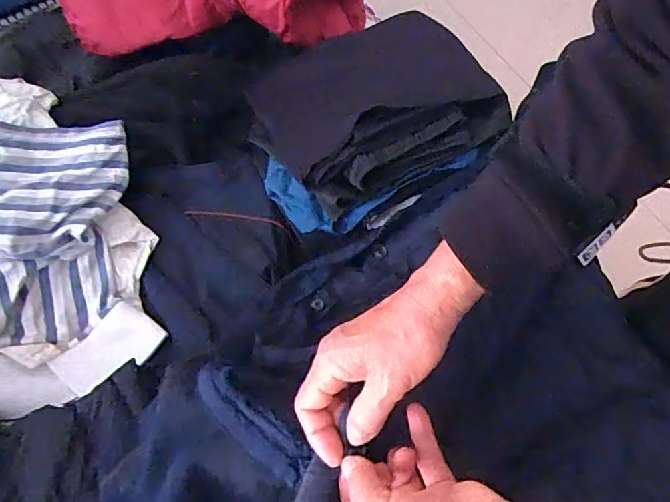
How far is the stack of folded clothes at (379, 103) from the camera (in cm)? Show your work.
Endpoints: (275, 157), (476, 59)
Actual size ≈ 28.5 cm
Apparent size = √((476 − 275)² + (157 − 59)²) = 224 px
Focal length ≈ 510 px
Depth = focal length × actual size ÷ apparent size = 510 × 28.5 ÷ 224 = 64.9 cm
